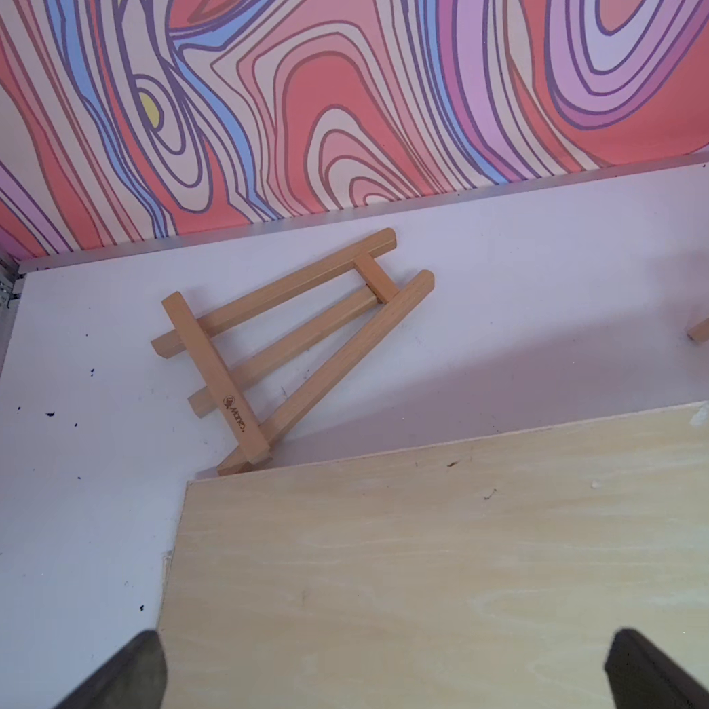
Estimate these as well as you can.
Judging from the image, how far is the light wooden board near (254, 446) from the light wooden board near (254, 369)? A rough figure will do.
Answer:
About 102 mm
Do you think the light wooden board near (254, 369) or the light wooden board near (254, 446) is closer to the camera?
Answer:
The light wooden board near (254, 446)
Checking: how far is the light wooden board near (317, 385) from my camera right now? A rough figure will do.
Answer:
About 434 mm
